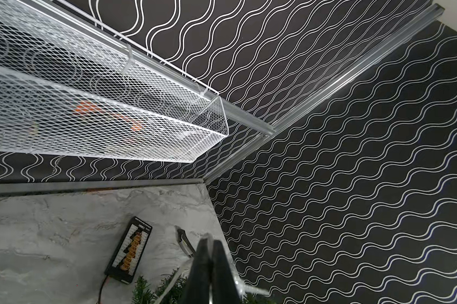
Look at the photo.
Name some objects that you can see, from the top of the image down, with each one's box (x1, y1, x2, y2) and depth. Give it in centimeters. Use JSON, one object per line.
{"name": "orange object", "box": [74, 102, 104, 114], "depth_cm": 17.3}
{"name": "orange object", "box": [113, 114, 143, 131], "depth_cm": 22.7}
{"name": "black rectangular box", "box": [105, 217, 152, 284], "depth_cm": 45.5}

